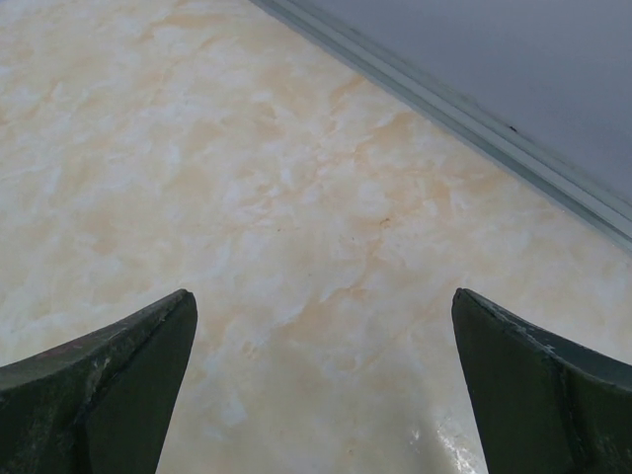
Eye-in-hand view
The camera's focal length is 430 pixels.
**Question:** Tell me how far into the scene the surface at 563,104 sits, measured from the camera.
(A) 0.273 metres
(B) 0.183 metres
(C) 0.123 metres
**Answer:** (A)

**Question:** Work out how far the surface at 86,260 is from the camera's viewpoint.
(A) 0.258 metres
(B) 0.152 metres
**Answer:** (A)

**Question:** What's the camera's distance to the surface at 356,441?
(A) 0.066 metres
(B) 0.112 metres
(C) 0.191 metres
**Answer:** (C)

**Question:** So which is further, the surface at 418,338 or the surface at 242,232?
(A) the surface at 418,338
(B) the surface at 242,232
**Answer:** (B)

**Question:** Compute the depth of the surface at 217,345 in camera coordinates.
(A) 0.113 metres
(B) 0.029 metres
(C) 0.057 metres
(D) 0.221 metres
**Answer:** (D)

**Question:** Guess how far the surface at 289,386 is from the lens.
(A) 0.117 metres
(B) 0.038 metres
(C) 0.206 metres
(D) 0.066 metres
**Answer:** (C)

